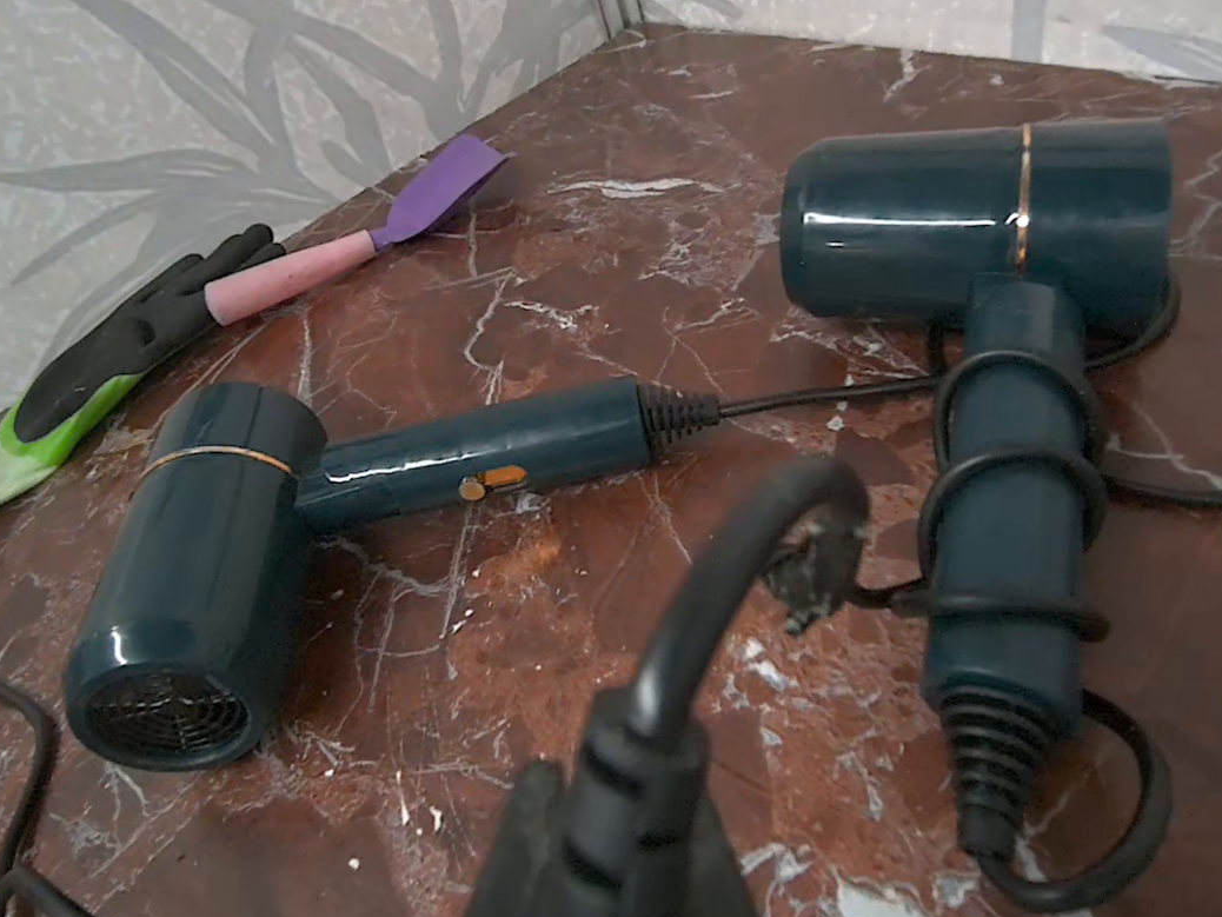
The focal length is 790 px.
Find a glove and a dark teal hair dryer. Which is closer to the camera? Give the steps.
Glove: at (160, 320), depth ≈ 50.1 cm
Dark teal hair dryer: at (1000, 232), depth ≈ 25.8 cm
Compare the depths: 25.8 < 50.1
Closer: dark teal hair dryer
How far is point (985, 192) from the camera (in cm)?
26.2
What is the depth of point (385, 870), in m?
0.22
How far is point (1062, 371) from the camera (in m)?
0.21
